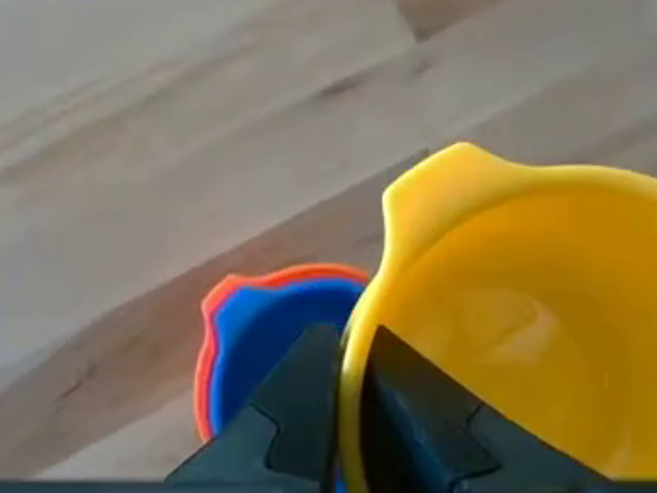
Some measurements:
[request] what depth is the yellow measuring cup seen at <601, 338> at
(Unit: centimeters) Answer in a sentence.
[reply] The distance between the lens and the yellow measuring cup seen at <601, 338> is 13.3 centimetres.
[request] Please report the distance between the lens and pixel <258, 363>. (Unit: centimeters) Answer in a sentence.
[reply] Pixel <258, 363> is at a depth of 20.4 centimetres.
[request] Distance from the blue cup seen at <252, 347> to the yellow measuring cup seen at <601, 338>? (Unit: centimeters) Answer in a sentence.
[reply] A string stretched from the yellow measuring cup seen at <601, 338> to the blue cup seen at <252, 347> would measure 10.8 centimetres.
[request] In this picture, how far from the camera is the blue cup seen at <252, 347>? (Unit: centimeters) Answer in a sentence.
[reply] In this image, the depth of the blue cup seen at <252, 347> is roughly 20.3 centimetres.
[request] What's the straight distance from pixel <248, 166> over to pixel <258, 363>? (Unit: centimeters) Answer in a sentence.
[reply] The vector from pixel <248, 166> to pixel <258, 363> has a length of 9.6 centimetres.
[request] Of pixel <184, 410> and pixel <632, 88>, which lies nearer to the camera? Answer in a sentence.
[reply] Between pixel <184, 410> and pixel <632, 88>, the one closer to the camera is pixel <184, 410>.
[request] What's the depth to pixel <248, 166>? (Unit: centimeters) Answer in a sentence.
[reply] The z-distance from the camera to pixel <248, 166> is 26.6 centimetres.
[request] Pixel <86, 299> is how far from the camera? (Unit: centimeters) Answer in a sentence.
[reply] The depth of pixel <86, 299> is 24.9 centimetres.
